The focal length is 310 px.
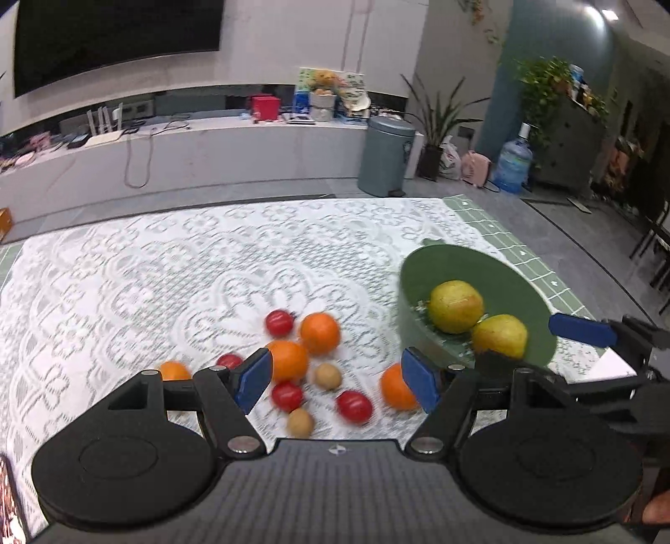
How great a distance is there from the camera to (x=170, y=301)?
0.343m

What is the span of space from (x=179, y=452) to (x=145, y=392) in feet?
0.122

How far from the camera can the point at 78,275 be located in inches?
13.46

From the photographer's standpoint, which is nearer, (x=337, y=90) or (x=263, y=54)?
(x=263, y=54)

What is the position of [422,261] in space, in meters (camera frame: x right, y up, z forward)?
(0.101, 0.022, 0.359)

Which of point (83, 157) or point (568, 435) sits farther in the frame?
point (83, 157)

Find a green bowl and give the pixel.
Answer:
(469, 262)

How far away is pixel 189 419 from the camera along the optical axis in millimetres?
240

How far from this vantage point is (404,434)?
10.34 inches

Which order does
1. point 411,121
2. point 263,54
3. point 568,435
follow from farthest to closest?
point 411,121 → point 263,54 → point 568,435

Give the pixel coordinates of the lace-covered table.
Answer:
[168,272]

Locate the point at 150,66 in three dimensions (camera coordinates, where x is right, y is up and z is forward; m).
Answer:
(-0.945, 1.079, 1.092)

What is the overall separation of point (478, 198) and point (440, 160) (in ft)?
1.170

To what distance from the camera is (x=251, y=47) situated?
124.4 centimetres

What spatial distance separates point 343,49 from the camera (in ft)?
4.653

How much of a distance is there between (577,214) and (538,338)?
288.0cm

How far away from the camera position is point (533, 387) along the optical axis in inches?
3.07

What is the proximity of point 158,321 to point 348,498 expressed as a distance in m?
0.344

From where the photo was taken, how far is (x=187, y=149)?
50.21 inches
